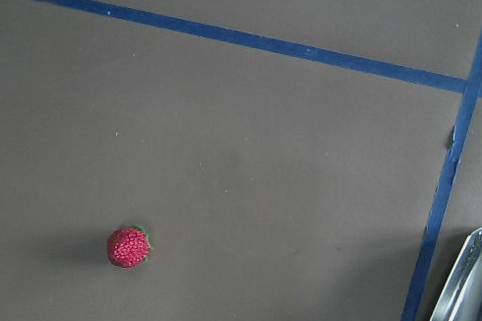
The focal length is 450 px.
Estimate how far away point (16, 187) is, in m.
0.387
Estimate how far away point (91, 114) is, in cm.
37.6
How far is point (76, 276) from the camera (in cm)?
38.2
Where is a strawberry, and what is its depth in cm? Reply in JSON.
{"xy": [129, 248], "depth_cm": 34.9}
